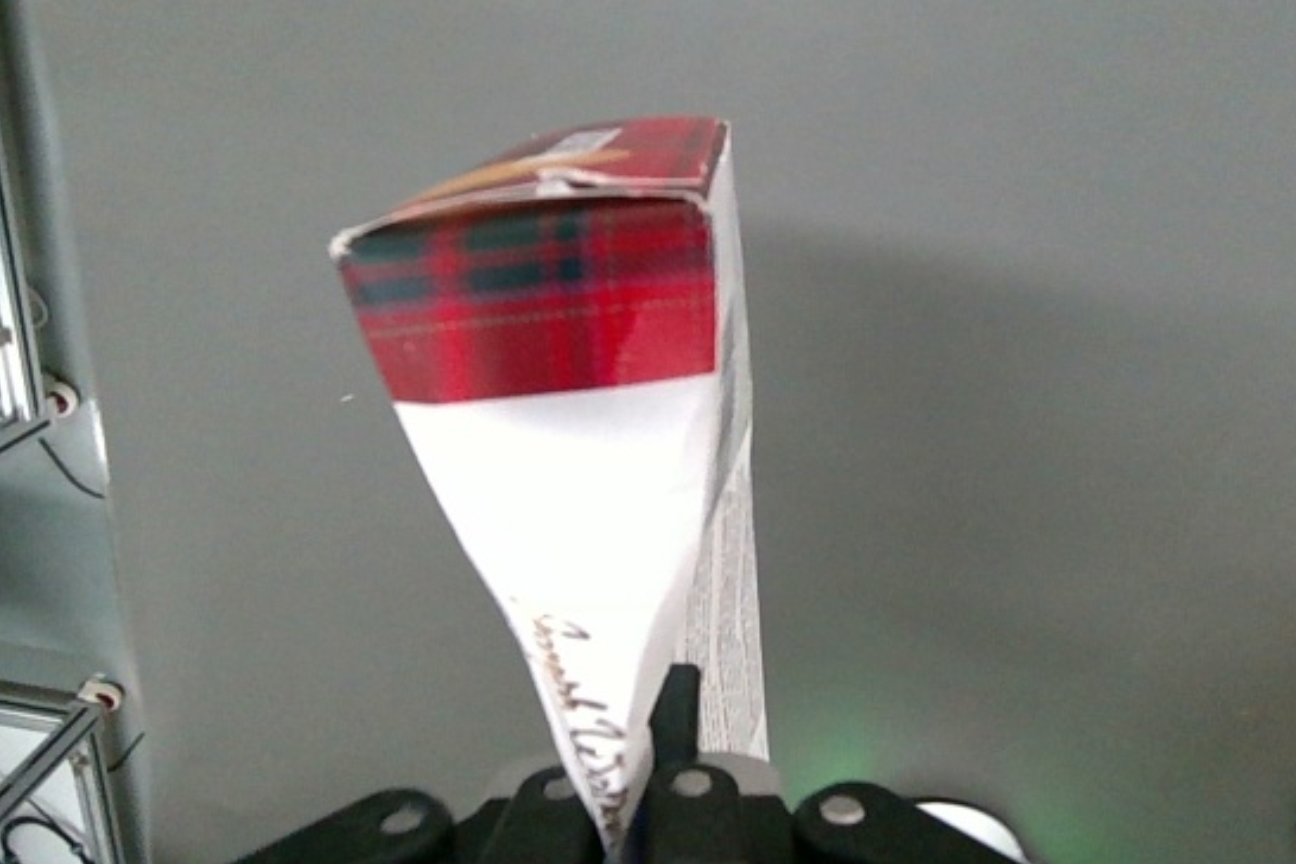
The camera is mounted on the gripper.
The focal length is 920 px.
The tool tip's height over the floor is 0.429 m.
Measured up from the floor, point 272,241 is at 0.000 m.
